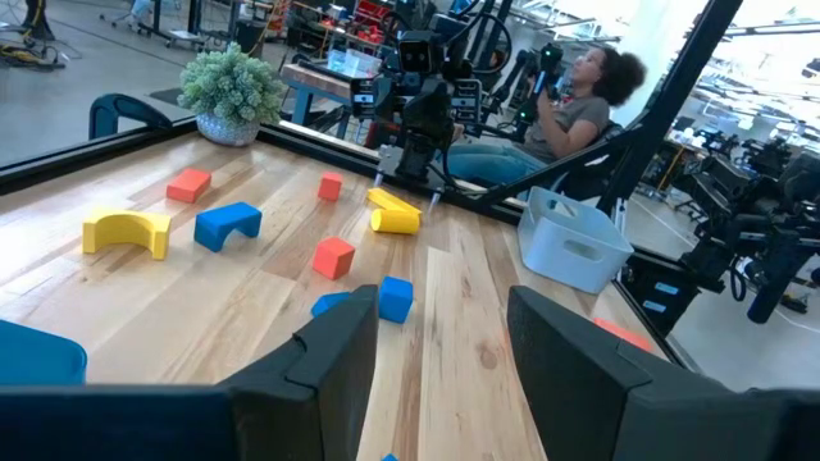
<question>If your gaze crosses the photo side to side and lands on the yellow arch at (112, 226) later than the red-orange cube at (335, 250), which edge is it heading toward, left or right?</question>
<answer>Left</answer>
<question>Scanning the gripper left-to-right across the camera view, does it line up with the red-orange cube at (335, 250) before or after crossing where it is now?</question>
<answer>Before</answer>
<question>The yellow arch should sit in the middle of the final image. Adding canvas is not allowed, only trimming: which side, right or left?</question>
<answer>Right</answer>
